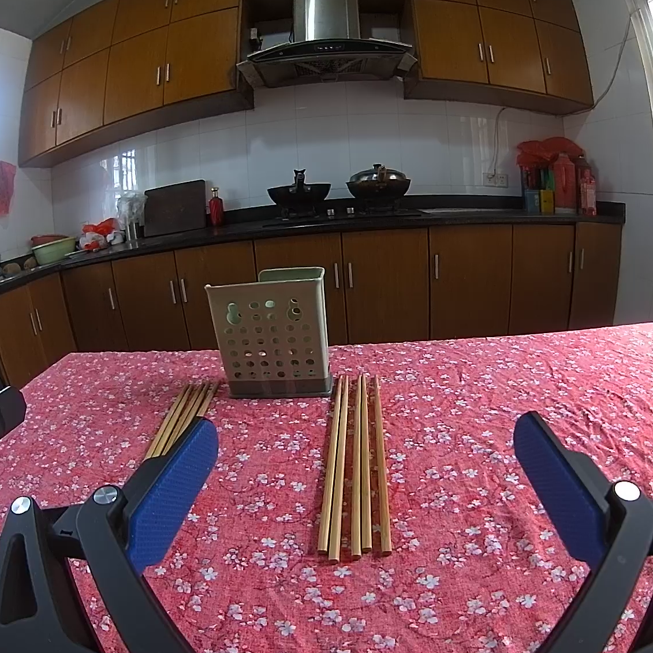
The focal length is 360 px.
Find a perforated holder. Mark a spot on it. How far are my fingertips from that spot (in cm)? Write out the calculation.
Where the fingertips would meet: pixel (369, 414), depth ~ 12.9 cm
Perforated holder: pixel (269, 324), depth ~ 38.7 cm
Ahead = object depth - fingertip depth = 38.7 - 12.9 = 25.8 cm
Right of the fingertips ~ -10.9 cm
Down from the fingertips ~ -2.7 cm
Total distance = sqrt(ahead**2 + right**2 + down**2) = sqrt(25.8**2 + (-10.9)**2 + (-2.7)**2) = 28.1 cm
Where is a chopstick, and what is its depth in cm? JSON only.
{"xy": [336, 400], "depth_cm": 40.1}
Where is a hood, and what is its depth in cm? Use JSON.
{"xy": [327, 48], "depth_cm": 133.1}
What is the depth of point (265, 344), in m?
0.397
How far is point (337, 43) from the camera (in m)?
1.308
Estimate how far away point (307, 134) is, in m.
1.855
